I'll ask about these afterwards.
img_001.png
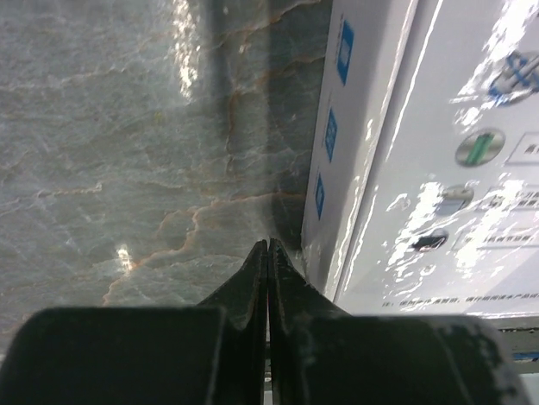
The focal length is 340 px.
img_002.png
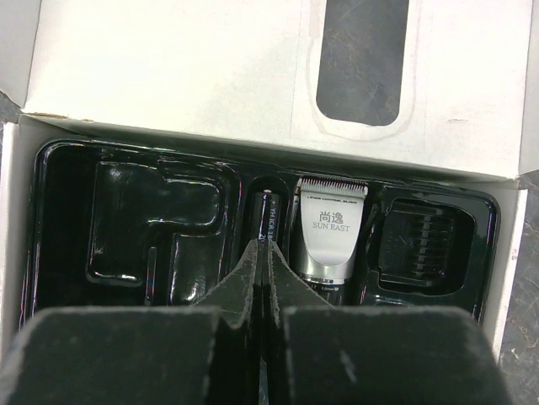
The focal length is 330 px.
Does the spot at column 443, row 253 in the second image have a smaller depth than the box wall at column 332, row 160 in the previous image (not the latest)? No.
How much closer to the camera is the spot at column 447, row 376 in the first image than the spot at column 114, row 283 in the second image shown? 18.6 cm.
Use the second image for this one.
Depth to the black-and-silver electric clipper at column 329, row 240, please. About 19.0 cm.
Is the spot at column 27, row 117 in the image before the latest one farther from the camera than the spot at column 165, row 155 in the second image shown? No.
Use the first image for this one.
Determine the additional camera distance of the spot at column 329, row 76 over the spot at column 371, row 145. About 3.3 cm.
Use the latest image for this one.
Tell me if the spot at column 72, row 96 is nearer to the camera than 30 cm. Yes.
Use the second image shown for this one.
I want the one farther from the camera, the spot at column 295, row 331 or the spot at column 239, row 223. The spot at column 239, row 223.
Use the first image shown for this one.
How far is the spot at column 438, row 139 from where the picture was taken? About 9.1 cm.
